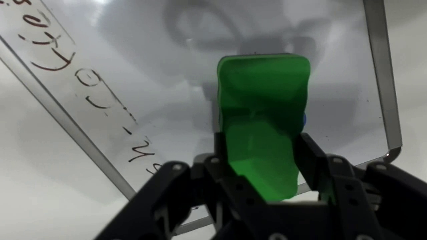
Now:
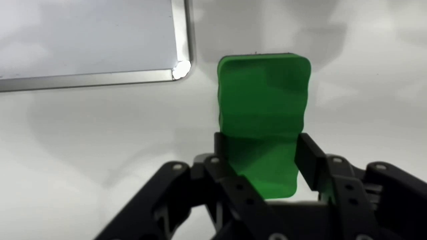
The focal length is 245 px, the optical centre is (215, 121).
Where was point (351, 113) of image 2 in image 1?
out of view
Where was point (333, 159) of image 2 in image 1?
on the gripper
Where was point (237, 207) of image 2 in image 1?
on the gripper
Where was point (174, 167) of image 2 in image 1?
on the gripper
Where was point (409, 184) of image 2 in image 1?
on the gripper
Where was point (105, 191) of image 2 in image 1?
out of view
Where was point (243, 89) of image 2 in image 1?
moved
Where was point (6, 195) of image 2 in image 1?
out of view
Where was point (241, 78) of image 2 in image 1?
moved
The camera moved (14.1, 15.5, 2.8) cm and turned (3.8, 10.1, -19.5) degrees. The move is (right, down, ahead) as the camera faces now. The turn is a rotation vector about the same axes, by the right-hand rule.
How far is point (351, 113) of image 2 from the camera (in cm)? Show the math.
Same point in image 1: out of view, so can't triangulate
Depth by eye: about 26.6 cm
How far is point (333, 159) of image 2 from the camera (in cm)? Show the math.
Same point in image 1: it moves with the camera, so can't triangulate
Depth by eye: about 12.5 cm
